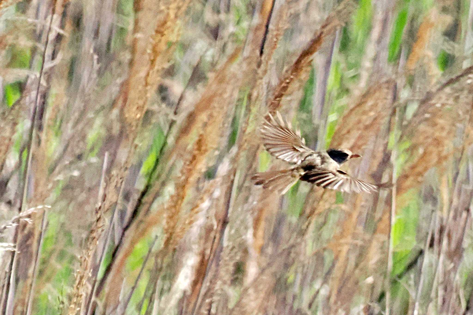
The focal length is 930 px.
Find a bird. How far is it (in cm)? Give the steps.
Location: (304, 161)
Edge pixels: (262, 141), (373, 191)
Span in the image = √((373 - 262)² + (191 - 141)²) = 122 px
Real span ≈ 16.0 cm
Depth = focal length · real span / span in the image = 930 · 16.0 / 122 = 122.0 cm
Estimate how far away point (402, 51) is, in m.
1.431
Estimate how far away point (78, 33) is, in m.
1.453
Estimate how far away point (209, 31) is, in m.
1.511
